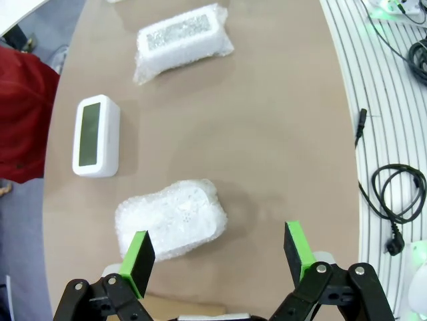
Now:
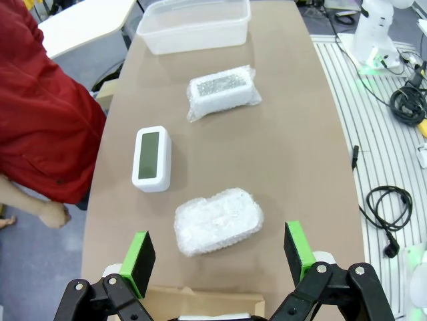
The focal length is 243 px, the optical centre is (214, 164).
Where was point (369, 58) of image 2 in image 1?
[383, 0]
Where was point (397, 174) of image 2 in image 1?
[412, 150]
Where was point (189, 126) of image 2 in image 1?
[141, 88]
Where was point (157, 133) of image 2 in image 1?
[98, 104]
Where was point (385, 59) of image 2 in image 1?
[403, 3]
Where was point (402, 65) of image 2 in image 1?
[423, 13]
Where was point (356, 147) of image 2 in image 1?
[364, 110]
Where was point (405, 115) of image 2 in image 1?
[425, 74]
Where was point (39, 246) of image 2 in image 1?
[35, 211]
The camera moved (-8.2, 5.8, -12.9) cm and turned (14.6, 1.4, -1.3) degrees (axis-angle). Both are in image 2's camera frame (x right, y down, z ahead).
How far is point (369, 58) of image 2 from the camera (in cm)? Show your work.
Match in image 1: (383, 0)
Lens distortion: too large to triangulate
Depth by eye ≈ 68.3 cm
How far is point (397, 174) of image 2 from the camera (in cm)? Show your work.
Match in image 1: (412, 150)
Lens distortion: too large to triangulate
Depth by eye ≈ 55.8 cm
